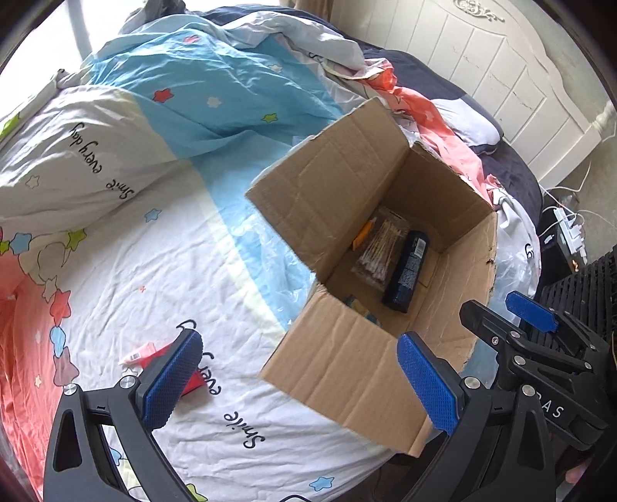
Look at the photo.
Prompt: depth of the surface at column 484, row 379
Response: ~28.1 cm.

Prompt: For the log: distance between the surface at column 333, row 145 and the surface at column 221, row 90?
Response: ~29.6 cm.

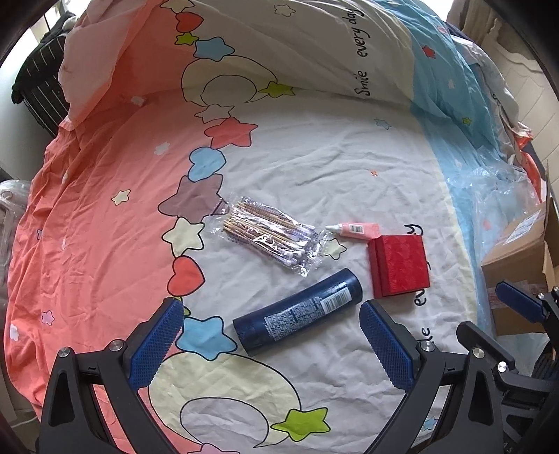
Prompt: depth of the surface at column 312, row 148
Response: ~30.0 cm.

Prompt: For the log: distance between the surface at column 361, row 368 and the surface at column 235, row 115?
Response: ~42.0 cm.

